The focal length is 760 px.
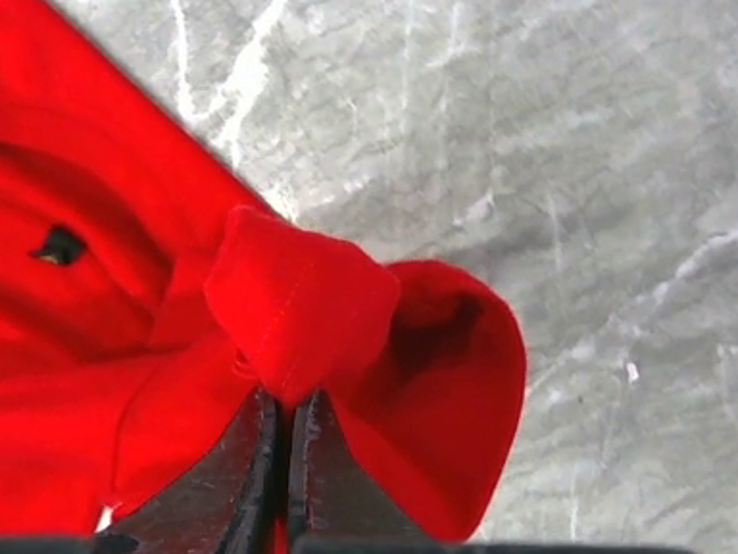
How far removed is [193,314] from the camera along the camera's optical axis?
0.911ft

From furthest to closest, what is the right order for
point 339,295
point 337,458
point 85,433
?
point 85,433 > point 339,295 > point 337,458

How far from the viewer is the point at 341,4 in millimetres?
288

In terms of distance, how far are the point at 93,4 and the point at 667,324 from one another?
254 millimetres

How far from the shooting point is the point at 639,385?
289 millimetres

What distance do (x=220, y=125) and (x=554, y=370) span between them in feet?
0.526

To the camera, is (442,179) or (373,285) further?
(442,179)

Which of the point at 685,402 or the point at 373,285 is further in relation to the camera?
the point at 685,402

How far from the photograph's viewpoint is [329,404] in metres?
0.133

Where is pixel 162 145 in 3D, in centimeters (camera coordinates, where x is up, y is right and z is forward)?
(5.2, -8.1, 29.5)

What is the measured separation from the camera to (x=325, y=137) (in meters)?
0.293

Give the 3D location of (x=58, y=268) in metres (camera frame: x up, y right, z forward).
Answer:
(0.004, -0.128, 0.303)

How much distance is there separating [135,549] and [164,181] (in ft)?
0.792

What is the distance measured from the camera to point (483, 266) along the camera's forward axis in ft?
0.955

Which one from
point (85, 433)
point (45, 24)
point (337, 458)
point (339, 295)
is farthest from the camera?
point (45, 24)

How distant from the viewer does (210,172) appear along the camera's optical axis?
295 mm

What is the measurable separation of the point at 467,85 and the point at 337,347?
0.173 meters

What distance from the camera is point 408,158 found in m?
0.291

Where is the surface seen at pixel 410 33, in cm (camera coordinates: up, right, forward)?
(9.0, 1.5, 28.6)

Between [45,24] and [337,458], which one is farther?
[45,24]

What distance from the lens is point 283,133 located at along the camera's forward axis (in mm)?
295
